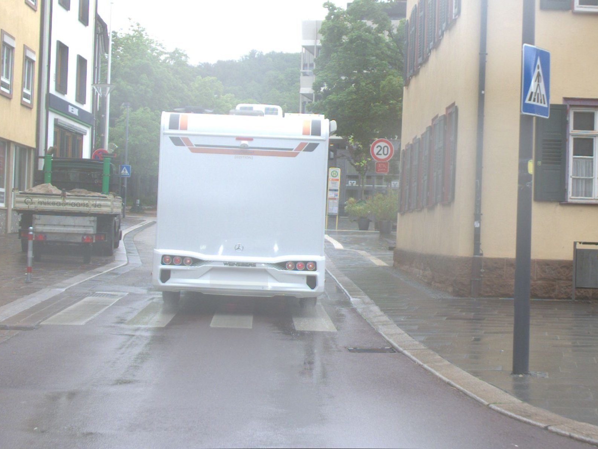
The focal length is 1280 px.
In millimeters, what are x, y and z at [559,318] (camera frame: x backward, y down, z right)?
(-20233, 1483, 4119)

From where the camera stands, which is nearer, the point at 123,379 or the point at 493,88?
the point at 123,379

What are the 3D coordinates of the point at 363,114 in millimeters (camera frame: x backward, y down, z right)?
(-39499, -3365, 1982)

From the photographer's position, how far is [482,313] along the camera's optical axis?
20286 mm

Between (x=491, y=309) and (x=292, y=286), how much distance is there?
5.07m

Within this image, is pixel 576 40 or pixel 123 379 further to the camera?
pixel 576 40

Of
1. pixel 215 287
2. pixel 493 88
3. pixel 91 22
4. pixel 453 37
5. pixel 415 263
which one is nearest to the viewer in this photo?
pixel 215 287

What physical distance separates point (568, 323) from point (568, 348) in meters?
0.40

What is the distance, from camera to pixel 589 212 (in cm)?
2030

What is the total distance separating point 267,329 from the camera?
1614 centimetres

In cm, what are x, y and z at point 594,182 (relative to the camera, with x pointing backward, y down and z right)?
(-2048, -67, 473)

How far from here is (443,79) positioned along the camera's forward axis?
83.8 ft

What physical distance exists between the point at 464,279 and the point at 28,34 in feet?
79.3

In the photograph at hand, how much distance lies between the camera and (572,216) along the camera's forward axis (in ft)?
66.6

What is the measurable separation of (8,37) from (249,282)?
959 inches

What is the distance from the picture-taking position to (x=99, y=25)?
51576 mm

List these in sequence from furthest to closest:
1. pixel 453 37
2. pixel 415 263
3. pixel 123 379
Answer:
1. pixel 415 263
2. pixel 453 37
3. pixel 123 379

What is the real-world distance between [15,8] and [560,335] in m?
24.1

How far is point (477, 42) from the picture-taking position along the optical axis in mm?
20502

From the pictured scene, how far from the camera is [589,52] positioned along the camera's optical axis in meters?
20.3

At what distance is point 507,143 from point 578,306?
9.11 feet

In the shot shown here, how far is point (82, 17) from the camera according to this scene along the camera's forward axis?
48.2 m
